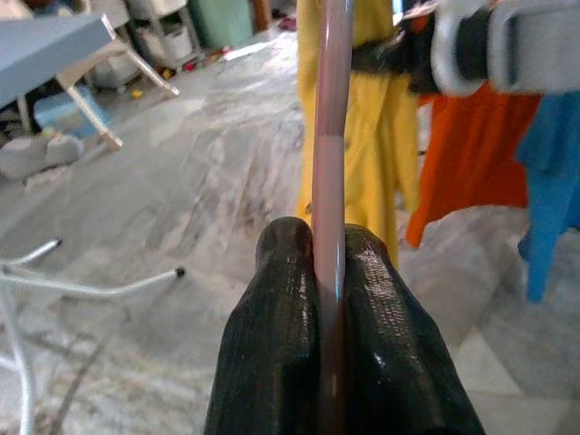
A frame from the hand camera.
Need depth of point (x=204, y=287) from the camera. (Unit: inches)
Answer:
Maybe 45.2in.
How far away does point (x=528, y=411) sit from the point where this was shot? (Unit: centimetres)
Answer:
Close to 82.7cm.
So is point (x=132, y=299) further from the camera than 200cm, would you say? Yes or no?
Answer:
no
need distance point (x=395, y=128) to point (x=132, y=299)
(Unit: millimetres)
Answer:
Looks like 1077mm.
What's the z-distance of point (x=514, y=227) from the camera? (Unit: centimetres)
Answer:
116.3cm, roughly.
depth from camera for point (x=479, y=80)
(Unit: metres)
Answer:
Maybe 0.261m.
